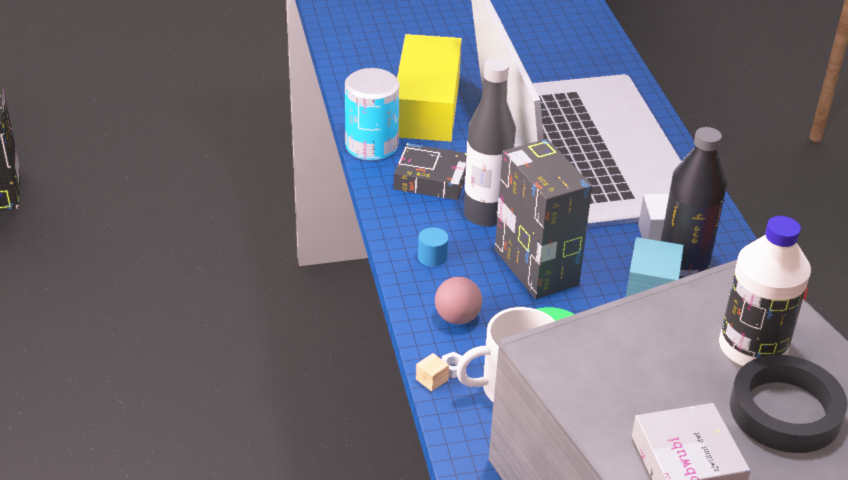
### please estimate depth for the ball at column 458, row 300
1.57 metres

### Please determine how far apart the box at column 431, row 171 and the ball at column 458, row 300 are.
0.28 metres

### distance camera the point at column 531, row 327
1.52 metres

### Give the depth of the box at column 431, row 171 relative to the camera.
1.79 metres

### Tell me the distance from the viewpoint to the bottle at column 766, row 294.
1.25 metres

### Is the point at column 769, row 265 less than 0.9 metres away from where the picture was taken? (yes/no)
No

